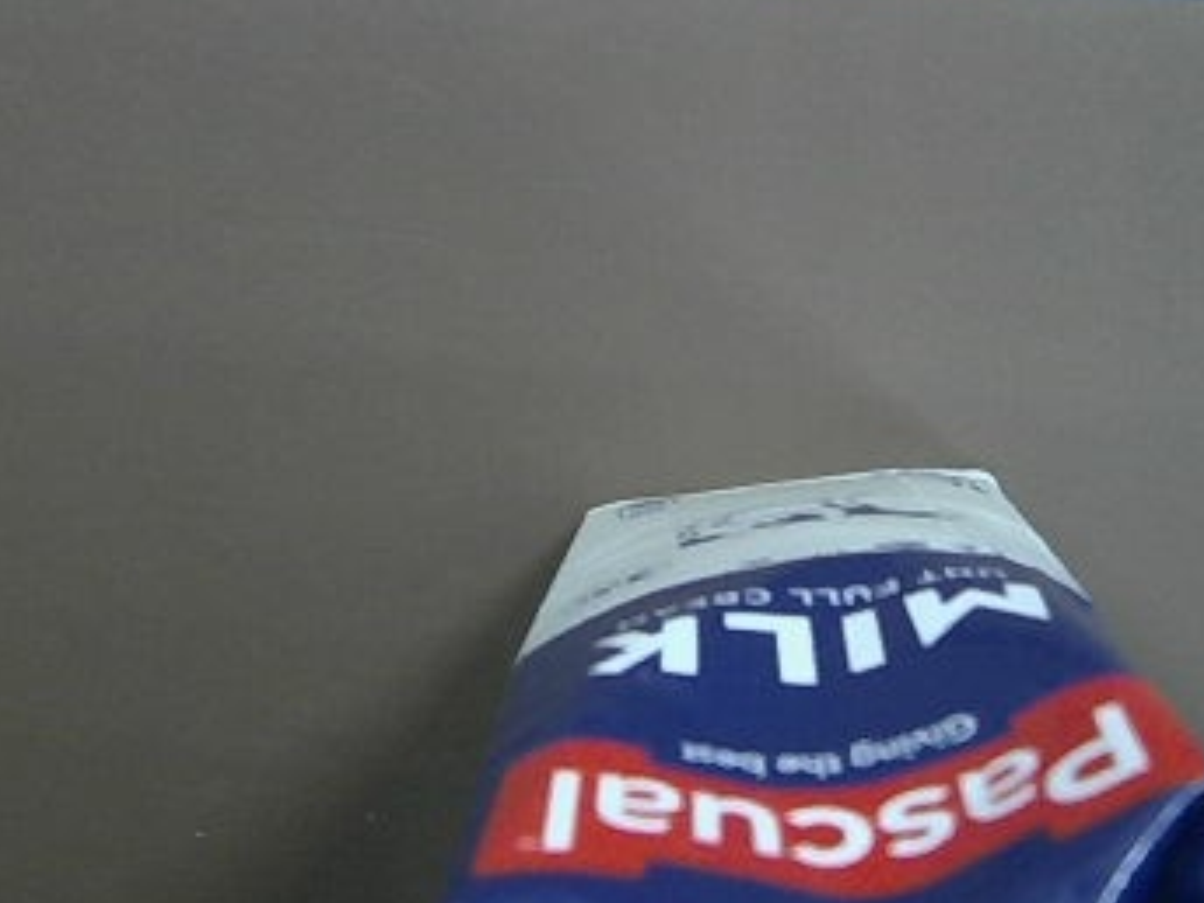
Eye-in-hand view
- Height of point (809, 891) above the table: 0.169 meters.
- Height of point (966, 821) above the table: 0.164 meters.
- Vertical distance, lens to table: 0.296 meters.
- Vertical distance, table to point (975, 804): 0.162 meters.
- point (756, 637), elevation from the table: 0.130 meters.
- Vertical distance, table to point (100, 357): 0.000 meters.
